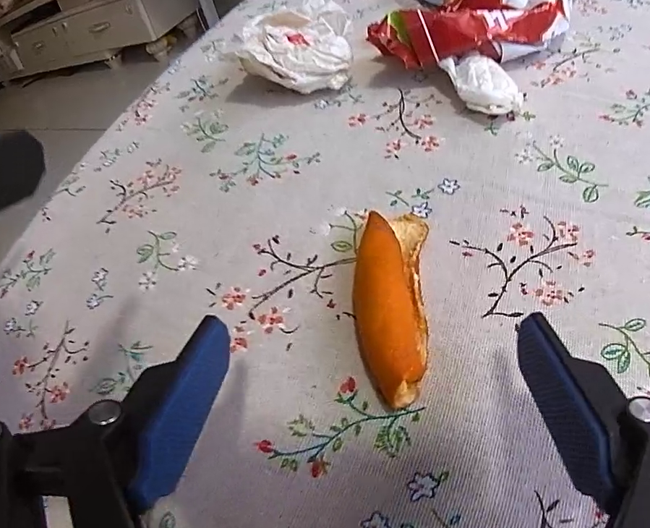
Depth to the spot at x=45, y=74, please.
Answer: 1894 mm
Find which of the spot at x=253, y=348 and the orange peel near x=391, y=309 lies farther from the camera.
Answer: the spot at x=253, y=348
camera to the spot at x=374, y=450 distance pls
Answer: 127 mm
